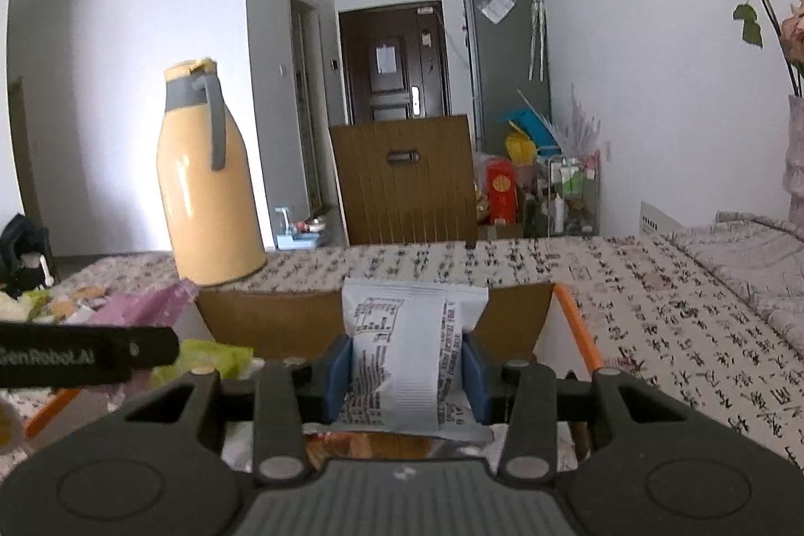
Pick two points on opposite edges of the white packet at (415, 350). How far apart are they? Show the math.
Real size ≈ 4.7 cm
Edge pixels: (411, 433), (420, 283)
Size in the image = √((420 - 411)² + (433 - 283)²) = 150 px
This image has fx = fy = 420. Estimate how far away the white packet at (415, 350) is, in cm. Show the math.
Depth = focal length × real size / size in the image = 420 × 4.7 / 150 = 13.2 cm
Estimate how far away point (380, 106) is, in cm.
460.0
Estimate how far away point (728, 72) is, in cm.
71.0
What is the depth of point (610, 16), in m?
1.39
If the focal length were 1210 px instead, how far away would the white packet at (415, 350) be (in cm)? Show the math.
Depth = focal length × real size / size in the image = 1210 × 4.7 / 150 = 37.9 cm
